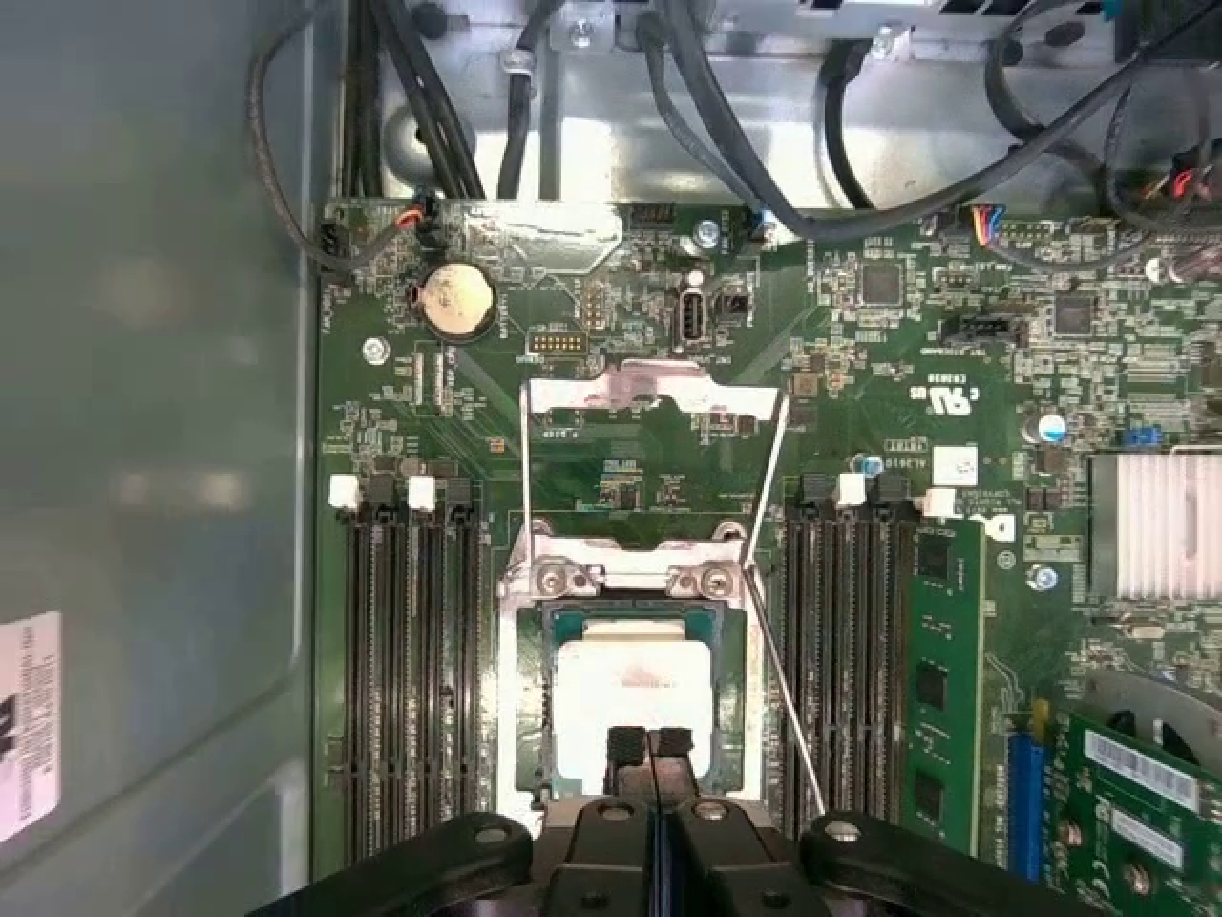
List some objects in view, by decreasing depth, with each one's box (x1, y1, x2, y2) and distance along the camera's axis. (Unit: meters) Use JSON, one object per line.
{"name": "black cable", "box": [496, 0, 563, 199], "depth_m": 0.232}
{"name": "black cable", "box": [819, 40, 874, 210], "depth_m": 0.227}
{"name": "black cable", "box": [369, 0, 466, 199], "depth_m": 0.227}
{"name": "black cable", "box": [372, 0, 485, 199], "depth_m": 0.225}
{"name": "green expansion card", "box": [313, 203, 1222, 875], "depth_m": 0.218}
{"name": "black memory slot", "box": [829, 516, 859, 810], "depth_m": 0.217}
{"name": "black memory slot", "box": [861, 520, 894, 818], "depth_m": 0.216}
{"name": "black memory slot", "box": [447, 508, 479, 814], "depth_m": 0.214}
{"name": "blue connector slot", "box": [1008, 734, 1046, 883], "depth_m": 0.214}
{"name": "black memory slot", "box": [412, 514, 445, 831], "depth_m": 0.213}
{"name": "silver heatsink", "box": [1090, 453, 1222, 600], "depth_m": 0.213}
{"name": "black memory slot", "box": [344, 514, 372, 864], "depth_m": 0.213}
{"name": "black memory slot", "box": [382, 518, 412, 842], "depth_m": 0.213}
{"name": "black cable", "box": [987, 71, 1212, 273], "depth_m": 0.209}
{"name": "black cable", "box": [985, 0, 1106, 210], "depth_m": 0.209}
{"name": "black cable", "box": [246, 0, 401, 273], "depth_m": 0.175}
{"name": "black cable", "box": [661, 0, 1222, 243], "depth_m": 0.154}

